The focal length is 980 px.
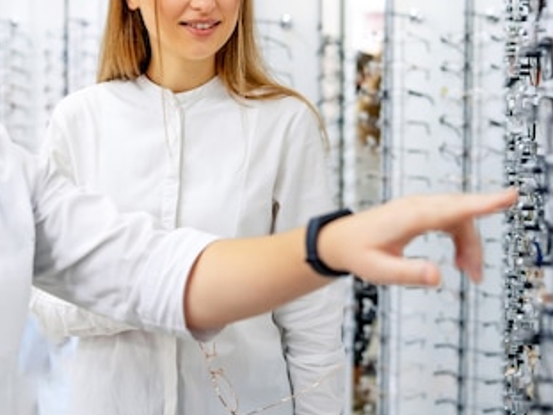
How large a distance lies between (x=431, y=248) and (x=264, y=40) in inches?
28.2

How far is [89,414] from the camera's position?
1.49m

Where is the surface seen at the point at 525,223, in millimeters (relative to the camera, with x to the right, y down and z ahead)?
(293, 18, 1178)

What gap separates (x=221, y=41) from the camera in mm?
1506

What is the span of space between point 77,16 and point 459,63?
1.10 meters

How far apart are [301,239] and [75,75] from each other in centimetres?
192

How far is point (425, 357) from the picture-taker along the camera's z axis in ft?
8.72

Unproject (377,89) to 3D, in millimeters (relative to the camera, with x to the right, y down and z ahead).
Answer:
(275, -320, 2668)

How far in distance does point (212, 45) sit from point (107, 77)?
0.21m

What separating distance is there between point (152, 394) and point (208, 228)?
0.26 m

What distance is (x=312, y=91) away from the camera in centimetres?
267

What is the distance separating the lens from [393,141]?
2.63m

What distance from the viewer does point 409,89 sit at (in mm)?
2603

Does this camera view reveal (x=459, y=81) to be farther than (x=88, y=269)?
Yes

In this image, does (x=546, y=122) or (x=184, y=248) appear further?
(x=184, y=248)

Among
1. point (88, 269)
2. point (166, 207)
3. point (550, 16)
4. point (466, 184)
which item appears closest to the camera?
point (550, 16)

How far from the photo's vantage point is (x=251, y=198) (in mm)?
1482

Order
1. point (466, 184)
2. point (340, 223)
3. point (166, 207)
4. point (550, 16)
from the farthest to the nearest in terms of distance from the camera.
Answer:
1. point (466, 184)
2. point (166, 207)
3. point (340, 223)
4. point (550, 16)

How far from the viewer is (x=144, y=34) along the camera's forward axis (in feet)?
5.24

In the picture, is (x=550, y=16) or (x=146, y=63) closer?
(x=550, y=16)

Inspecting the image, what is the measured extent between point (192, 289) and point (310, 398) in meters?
0.43

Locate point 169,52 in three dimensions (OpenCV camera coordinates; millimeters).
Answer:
(-169, -246, 1535)

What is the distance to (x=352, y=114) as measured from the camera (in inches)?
106
